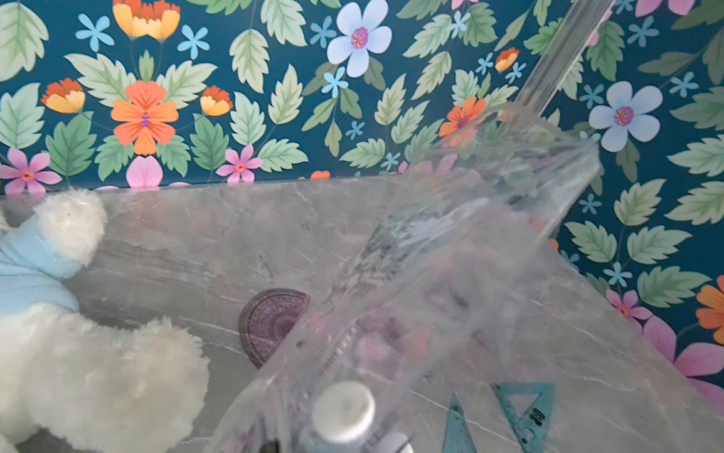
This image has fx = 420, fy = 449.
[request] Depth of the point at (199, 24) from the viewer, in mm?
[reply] 408mm, roughly.
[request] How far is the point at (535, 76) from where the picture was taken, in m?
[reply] Approximately 0.730m.
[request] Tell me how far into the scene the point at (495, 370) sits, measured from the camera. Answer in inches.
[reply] Close to 18.4in.
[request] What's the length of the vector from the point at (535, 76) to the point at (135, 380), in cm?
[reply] Approximately 71.8cm.
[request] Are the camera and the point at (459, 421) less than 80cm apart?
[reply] yes
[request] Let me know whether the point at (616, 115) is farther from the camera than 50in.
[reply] no
